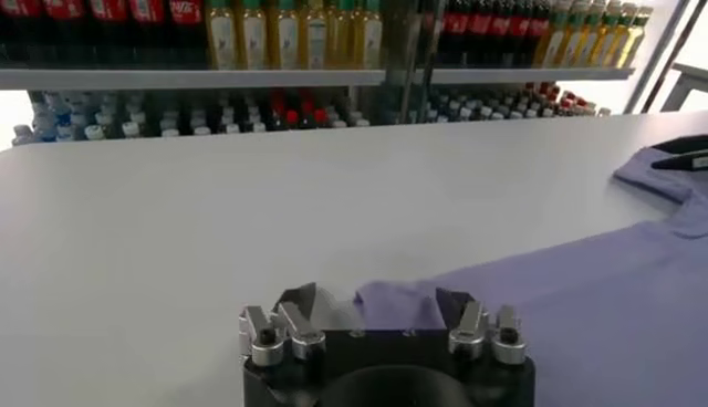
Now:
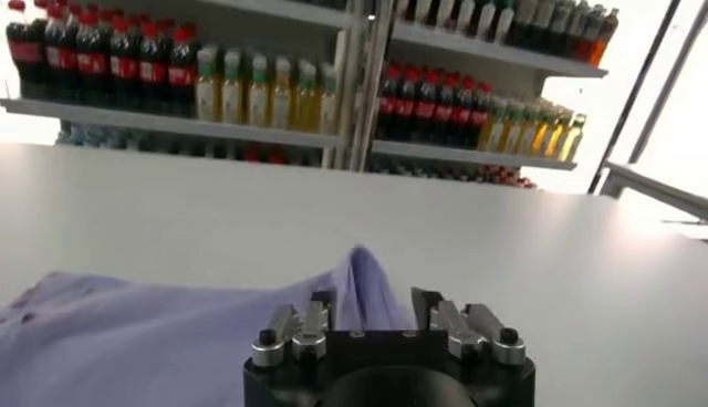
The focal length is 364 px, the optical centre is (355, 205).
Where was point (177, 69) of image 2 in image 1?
[183, 2]
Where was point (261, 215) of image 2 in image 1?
[463, 215]
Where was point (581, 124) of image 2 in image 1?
[644, 21]
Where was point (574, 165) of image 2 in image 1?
[631, 71]
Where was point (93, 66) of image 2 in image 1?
[68, 9]
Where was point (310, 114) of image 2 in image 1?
[348, 44]
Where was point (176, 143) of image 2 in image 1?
[181, 101]
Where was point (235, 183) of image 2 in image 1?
[383, 166]
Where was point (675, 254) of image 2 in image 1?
out of view
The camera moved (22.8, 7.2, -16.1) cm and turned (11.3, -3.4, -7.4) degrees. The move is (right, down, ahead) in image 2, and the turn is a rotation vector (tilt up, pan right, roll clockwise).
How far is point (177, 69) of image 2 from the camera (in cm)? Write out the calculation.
Same point in image 1: (183, 2)
Lens distortion: small
With the camera's turn undone = (183, 2) rotated by (-11.3, 3.4, 7.4) degrees = (242, 75)
Parallax in x = 242 - 177 = 65 px
Pixels from centre = 242 - 355 = -113 px
Depth = (focal length · move right - pixels from centre · move ahead) / parallax = (364 · 22.8 - (-113) · (-16.1)) / 65 = (8299.2 - 1819.3) / 65 = 6479.9 / 65 = 99.7 cm
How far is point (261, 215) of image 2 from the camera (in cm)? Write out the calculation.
Same point in image 1: (463, 215)
Lens distortion: small
With the camera's turn undone = (463, 215) rotated by (-11.3, 3.4, 7.4) degrees = (483, 305)
Parallax in x = 483 - 261 = 222 px
Pixels from centre = 483 - 355 = 128 px
Depth = (focal length · move right - pixels from centre · move ahead) / parallax = (364 · 22.8 - 128 · (-16.1)) / 222 = (8299.2 - (-2060.8)) / 222 = 10360 / 222 = 46.7 cm
